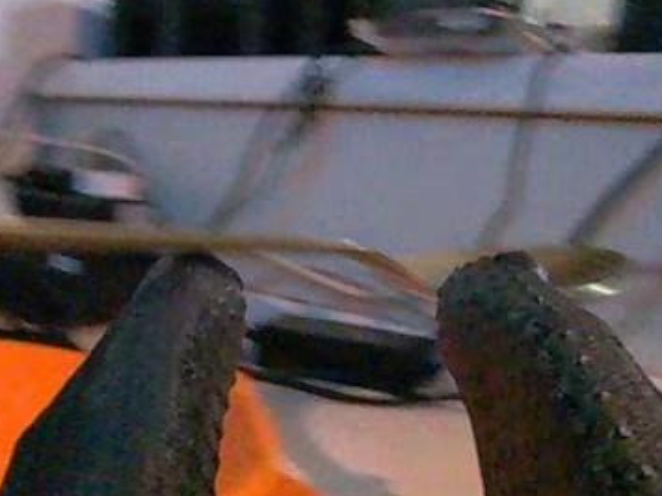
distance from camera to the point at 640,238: 45.7 cm.
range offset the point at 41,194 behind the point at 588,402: 54.9 cm.
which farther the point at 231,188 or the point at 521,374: The point at 231,188.
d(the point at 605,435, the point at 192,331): 4.1 cm.
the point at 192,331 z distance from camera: 7.8 cm.
